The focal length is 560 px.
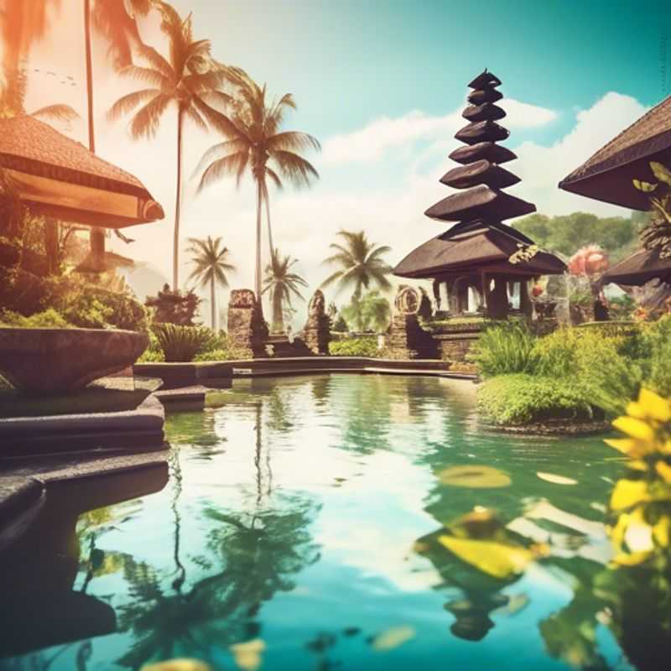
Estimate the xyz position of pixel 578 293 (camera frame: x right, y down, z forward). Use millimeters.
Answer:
(16226, -2830, 37281)

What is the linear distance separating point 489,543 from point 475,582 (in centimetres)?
56

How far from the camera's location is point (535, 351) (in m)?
8.66

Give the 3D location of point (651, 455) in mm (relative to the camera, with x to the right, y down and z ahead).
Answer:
(1278, 484, 2258)

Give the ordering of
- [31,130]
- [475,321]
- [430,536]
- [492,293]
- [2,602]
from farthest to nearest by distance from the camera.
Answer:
[492,293] → [475,321] → [31,130] → [430,536] → [2,602]

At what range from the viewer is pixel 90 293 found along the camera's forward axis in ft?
25.4

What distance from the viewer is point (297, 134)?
1233 inches

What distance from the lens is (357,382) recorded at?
618 inches

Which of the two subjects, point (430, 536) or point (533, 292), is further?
point (533, 292)

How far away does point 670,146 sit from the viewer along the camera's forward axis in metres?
6.72

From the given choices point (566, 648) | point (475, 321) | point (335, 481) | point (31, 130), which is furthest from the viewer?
point (475, 321)

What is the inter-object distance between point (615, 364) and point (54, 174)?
799cm

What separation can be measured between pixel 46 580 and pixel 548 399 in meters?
5.65

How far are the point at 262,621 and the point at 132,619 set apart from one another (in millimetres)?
535

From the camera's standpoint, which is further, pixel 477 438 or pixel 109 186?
pixel 109 186

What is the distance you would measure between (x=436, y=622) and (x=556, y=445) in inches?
157

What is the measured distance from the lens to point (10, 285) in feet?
22.0

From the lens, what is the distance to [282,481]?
14.8 ft

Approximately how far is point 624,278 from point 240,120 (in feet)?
71.3

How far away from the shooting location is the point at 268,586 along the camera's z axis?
8.55ft

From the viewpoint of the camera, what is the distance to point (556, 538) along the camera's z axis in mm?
3135

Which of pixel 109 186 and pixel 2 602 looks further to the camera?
pixel 109 186

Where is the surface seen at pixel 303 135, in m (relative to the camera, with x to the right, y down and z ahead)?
(-1.81, -11.22, 31.28)
